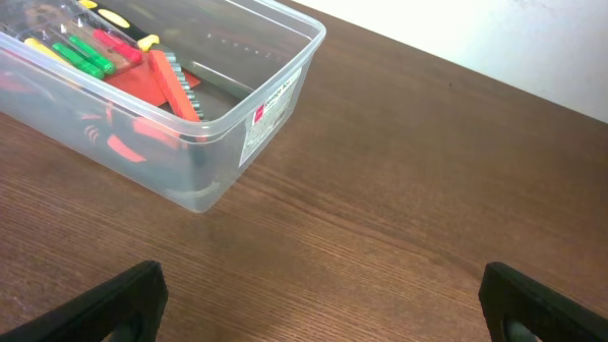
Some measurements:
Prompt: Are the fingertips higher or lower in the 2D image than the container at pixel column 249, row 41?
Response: lower

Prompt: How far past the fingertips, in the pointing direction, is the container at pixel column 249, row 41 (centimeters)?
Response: 28.1 centimeters

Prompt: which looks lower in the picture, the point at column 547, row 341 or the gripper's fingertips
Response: the point at column 547, row 341

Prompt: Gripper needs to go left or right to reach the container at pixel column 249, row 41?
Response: left

